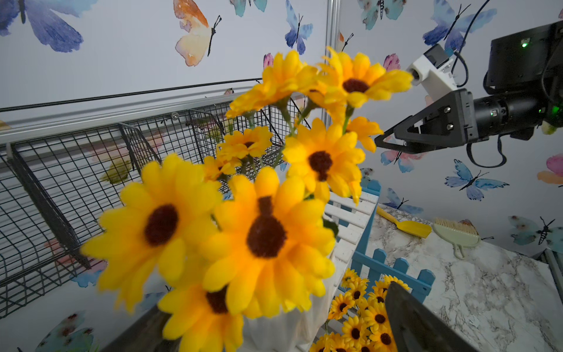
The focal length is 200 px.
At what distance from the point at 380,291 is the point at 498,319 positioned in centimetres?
34.0

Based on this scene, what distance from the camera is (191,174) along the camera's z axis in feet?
0.19

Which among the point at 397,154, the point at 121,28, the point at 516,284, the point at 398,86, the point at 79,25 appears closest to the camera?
the point at 398,86

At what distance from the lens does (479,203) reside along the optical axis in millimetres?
628

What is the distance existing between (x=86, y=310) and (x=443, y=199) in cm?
99.3

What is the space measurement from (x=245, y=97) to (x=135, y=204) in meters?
0.06

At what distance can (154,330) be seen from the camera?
65 mm

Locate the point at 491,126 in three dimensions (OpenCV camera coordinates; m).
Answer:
(0.284, -0.068, 0.269)

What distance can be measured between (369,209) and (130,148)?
1.346ft

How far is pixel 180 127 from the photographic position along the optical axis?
1.307 ft

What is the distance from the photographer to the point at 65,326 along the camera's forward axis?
34.6 centimetres

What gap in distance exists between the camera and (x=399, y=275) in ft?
1.13

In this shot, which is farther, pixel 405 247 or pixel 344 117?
pixel 405 247

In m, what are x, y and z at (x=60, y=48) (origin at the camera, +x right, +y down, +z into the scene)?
(-0.296, -0.163, 0.261)

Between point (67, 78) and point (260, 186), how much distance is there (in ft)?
1.26

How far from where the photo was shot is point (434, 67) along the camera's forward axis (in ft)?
0.96

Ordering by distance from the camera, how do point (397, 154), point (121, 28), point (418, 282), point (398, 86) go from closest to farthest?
point (398, 86) → point (121, 28) → point (418, 282) → point (397, 154)

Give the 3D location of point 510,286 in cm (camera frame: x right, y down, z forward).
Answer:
(55.8, 24.5, 48.3)

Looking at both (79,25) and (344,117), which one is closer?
(344,117)

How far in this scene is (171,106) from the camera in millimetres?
358

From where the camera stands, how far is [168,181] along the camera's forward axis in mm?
61

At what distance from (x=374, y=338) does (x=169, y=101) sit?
48.1cm
